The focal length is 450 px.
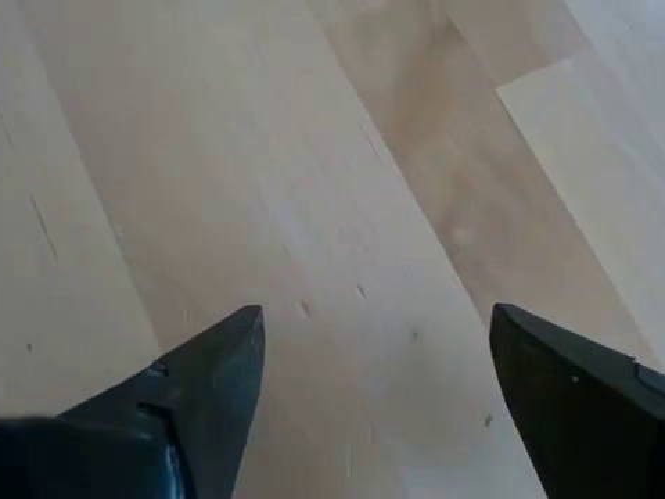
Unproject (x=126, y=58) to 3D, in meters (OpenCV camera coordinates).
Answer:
(-0.071, -0.066, 0.155)

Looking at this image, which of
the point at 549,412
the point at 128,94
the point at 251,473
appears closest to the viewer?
the point at 549,412

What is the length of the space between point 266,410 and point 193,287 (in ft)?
0.143

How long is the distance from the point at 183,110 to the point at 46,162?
0.047 m

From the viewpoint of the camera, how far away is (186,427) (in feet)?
0.209

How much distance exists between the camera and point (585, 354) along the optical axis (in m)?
0.076

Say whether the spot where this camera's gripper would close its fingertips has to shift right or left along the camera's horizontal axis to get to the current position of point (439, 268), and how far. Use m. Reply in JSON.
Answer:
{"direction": "right", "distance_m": 0.024}

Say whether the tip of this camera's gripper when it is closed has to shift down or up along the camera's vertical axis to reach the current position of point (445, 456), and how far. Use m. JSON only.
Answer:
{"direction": "down", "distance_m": 0.044}

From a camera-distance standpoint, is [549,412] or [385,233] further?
[385,233]

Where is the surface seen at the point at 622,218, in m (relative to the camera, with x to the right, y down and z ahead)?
(0.102, -0.011, 0.157)

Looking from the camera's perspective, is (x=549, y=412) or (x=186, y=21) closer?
(x=549, y=412)

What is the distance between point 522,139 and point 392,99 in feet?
0.161

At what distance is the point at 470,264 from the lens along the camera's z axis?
0.149 meters

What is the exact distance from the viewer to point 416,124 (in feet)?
0.521

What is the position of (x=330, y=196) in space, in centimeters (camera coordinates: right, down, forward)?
(-0.1, -1.8, 15.0)

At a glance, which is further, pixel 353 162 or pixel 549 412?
pixel 353 162

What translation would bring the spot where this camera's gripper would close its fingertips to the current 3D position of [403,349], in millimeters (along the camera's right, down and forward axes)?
(11, 13, 32)

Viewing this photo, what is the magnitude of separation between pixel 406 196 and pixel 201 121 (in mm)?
74

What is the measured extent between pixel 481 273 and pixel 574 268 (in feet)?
0.108

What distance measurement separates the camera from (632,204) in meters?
0.159

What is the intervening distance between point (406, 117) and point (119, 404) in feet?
0.430

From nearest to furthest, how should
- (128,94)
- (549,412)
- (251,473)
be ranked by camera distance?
(549,412), (251,473), (128,94)

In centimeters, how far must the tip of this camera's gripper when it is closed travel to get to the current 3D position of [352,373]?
3.5

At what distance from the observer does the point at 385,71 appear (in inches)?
6.39

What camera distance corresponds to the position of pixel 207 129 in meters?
0.152

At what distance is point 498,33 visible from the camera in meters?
0.170

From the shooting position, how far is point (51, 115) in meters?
0.148
